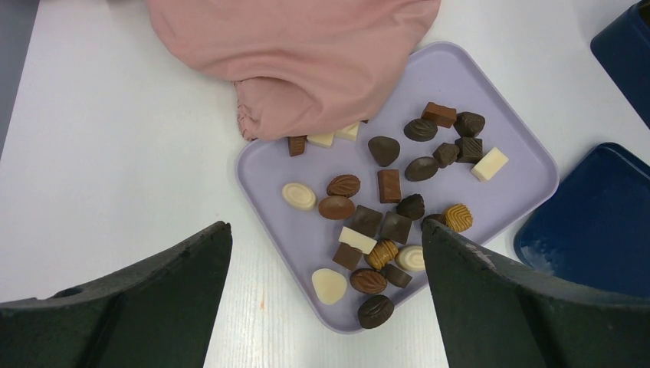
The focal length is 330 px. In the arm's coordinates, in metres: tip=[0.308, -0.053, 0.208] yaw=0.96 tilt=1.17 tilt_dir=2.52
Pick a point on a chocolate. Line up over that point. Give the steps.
Chocolate: pixel (382, 145)
Where the gripper would land: (322, 257)
Offset right in the image ≈ 0.062 m
Offset up in the image ≈ 0.113 m
Image right, in the arm's axes = (cos(yaw), sin(yaw)) = (cos(0.96), sin(0.96)) = (0.574, 0.819)
Image up, in the arm's axes = (-sin(yaw), cos(yaw)) = (-0.819, 0.574)
Move = offset right * image right + offset up * image up = 0.062 * (0.574, 0.819) + 0.113 * (-0.819, 0.574) = (-0.057, 0.116) m
Goal = tip + move = (0.308, -0.053) + (-0.057, 0.116) = (0.251, 0.063) m
Length of the move = sqrt((-0.057)^2 + 0.116^2) = 0.129 m
Lined up before moving (within 0.02 m)? 0.129 >= 0.02, so no
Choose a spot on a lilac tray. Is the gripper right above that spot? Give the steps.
Lilac tray: pixel (443, 78)
Where the gripper would land: (322, 257)
Offset right in the image ≈ 0.144 m
Offset up in the image ≈ 0.208 m
Image right, in the arm's axes = (cos(yaw), sin(yaw)) = (cos(0.96), sin(0.96)) = (0.574, 0.819)
Image up, in the arm's axes = (-sin(yaw), cos(yaw)) = (-0.819, 0.574)
Move = offset right * image right + offset up * image up = 0.144 * (0.574, 0.819) + 0.208 * (-0.819, 0.574) = (-0.088, 0.237) m
Goal = tip + move = (0.308, -0.053) + (-0.088, 0.237) = (0.220, 0.184) m
Length of the move = sqrt((-0.088)^2 + 0.237^2) = 0.253 m
Lined up (within 0.02 m)? 0.253 >= 0.02, so no
